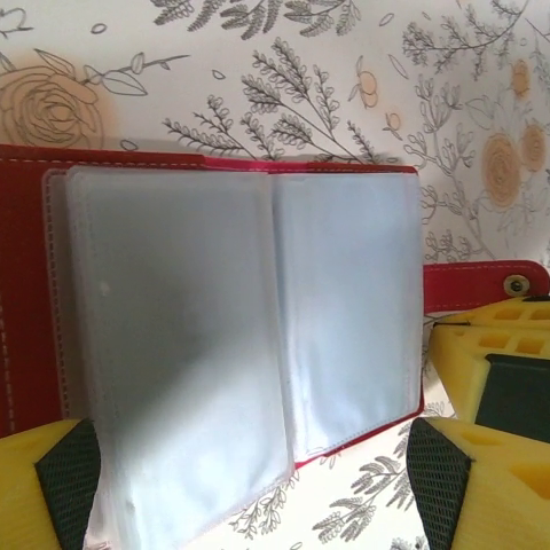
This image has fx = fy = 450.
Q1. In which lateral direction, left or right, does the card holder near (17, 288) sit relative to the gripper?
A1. Left.

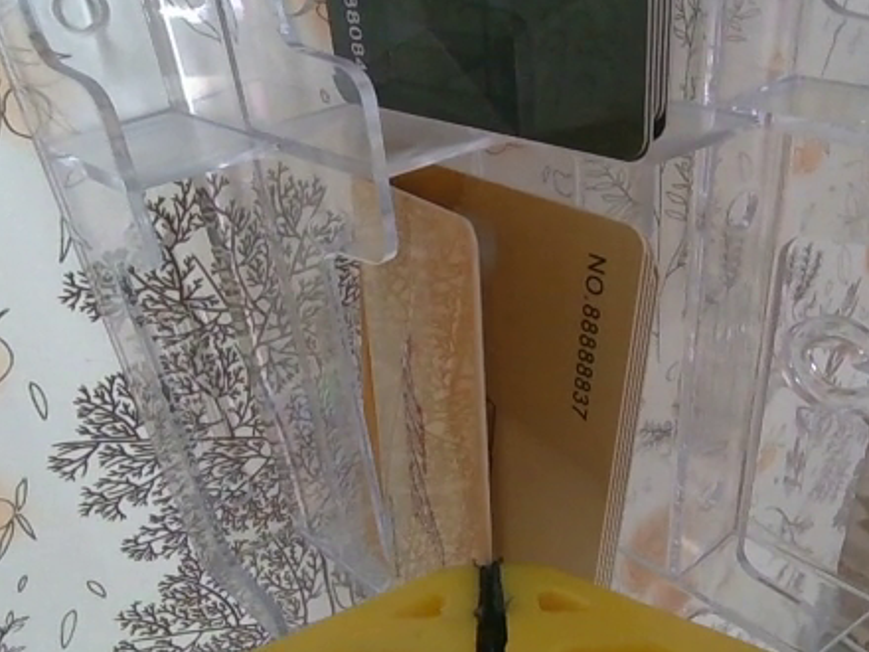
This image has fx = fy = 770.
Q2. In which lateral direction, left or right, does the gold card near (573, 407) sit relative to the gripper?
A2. Right.

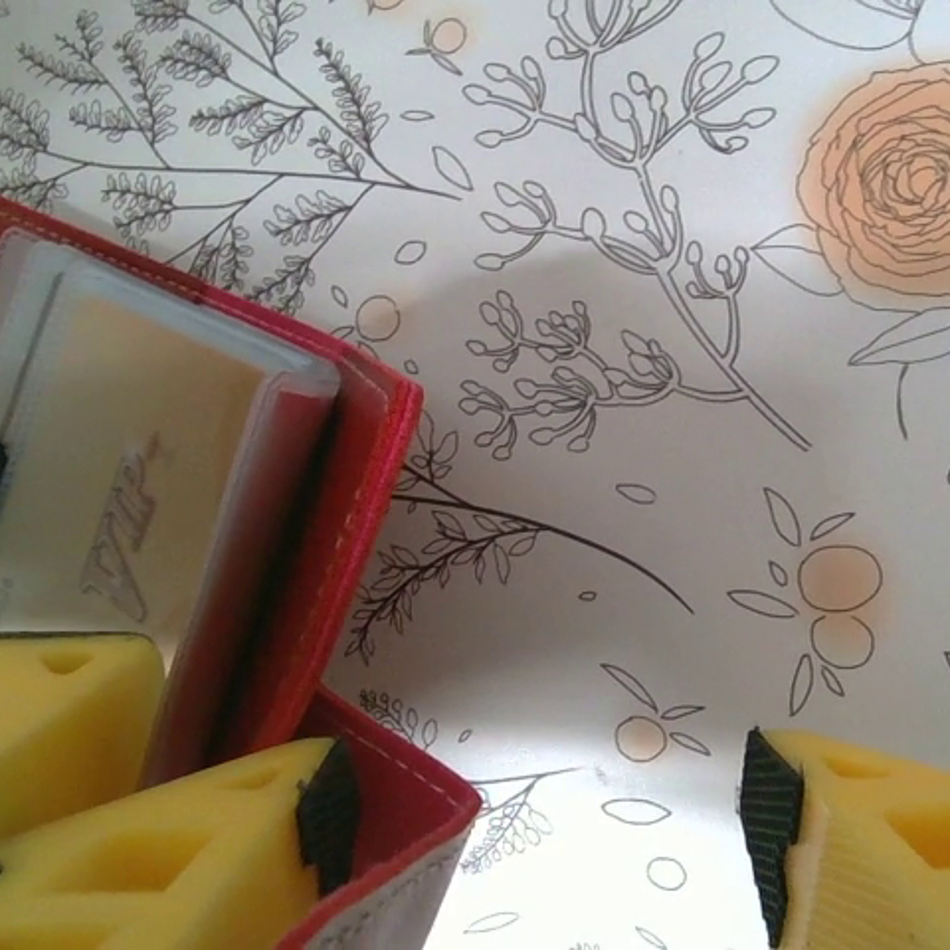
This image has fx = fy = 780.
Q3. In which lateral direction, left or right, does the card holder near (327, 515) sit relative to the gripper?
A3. Left.

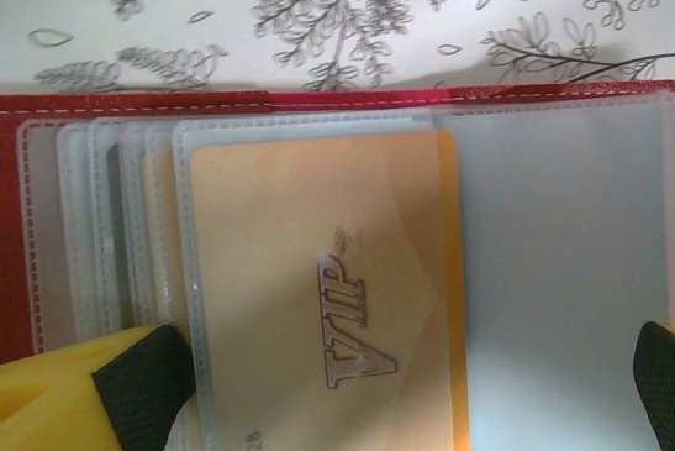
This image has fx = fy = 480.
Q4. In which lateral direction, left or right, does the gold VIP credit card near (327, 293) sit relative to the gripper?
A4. Left.

